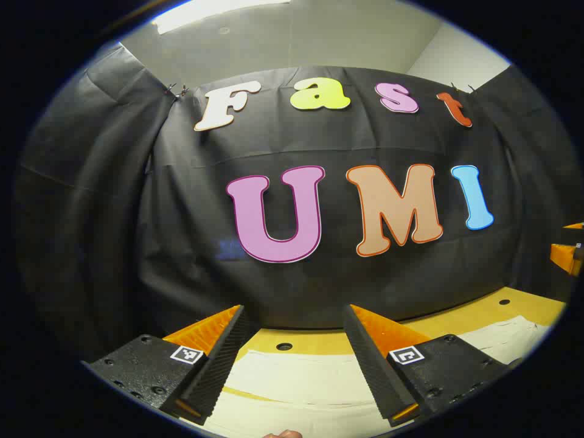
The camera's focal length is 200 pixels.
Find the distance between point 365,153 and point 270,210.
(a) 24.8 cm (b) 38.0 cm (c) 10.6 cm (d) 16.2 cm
(b) 38.0 cm

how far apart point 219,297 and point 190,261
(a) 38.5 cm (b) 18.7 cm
(b) 18.7 cm

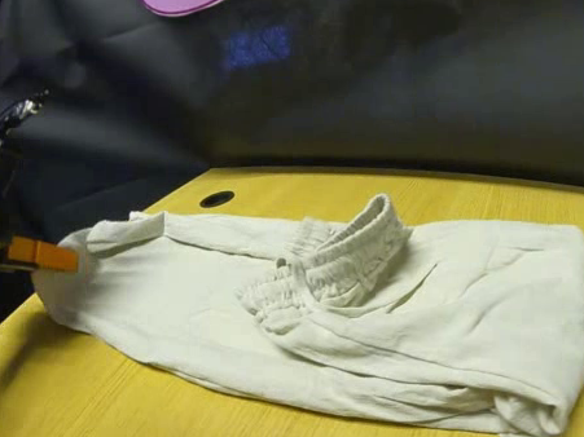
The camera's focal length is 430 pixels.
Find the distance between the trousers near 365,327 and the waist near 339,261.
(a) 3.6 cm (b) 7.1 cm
(b) 7.1 cm

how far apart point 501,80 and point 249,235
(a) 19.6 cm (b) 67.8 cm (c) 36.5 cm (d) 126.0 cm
(c) 36.5 cm

